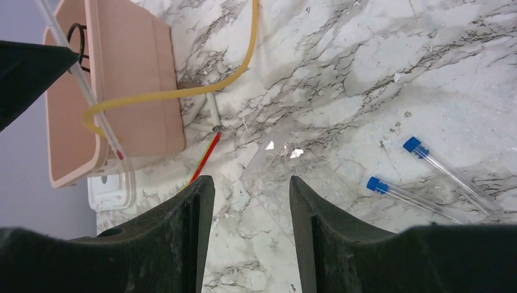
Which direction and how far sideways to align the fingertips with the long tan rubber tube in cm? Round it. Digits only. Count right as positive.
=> -15
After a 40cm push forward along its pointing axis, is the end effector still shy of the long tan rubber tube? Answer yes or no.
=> No.
